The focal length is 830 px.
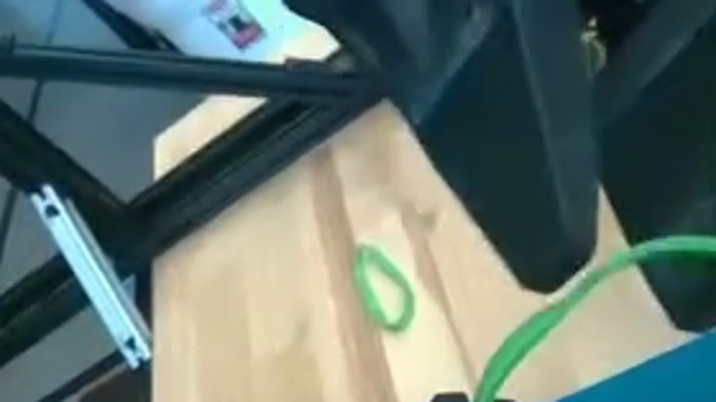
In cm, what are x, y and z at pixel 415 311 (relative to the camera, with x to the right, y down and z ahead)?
(3.4, 6.5, 48.7)

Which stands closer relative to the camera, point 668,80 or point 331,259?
point 668,80

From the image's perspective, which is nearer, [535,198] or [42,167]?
[535,198]

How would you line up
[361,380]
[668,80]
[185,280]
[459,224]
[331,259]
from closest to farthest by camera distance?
[668,80] < [361,380] < [459,224] < [331,259] < [185,280]

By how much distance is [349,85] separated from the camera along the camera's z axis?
64.0cm

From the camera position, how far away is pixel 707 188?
0.375 ft

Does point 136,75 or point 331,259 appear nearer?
point 331,259

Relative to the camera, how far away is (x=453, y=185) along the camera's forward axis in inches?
4.72

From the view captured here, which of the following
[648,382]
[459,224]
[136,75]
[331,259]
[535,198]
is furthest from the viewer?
[136,75]

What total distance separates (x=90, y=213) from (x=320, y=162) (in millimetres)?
188

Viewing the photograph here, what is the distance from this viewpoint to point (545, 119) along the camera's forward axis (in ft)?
0.34

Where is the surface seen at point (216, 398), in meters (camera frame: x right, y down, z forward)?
(-0.093, 0.130, 0.545)

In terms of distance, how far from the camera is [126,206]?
0.69m

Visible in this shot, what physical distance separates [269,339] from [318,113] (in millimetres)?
196

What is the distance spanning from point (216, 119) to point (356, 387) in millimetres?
391

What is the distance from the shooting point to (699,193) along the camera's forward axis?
0.378ft

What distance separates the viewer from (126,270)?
701mm

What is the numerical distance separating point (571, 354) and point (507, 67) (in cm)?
31.8

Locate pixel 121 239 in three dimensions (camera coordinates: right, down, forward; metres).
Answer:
(-0.192, 0.033, 0.693)

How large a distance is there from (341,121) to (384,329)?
21.7cm

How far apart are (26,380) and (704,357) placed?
97.95 inches

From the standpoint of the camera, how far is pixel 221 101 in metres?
0.81

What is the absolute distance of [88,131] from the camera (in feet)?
10.13
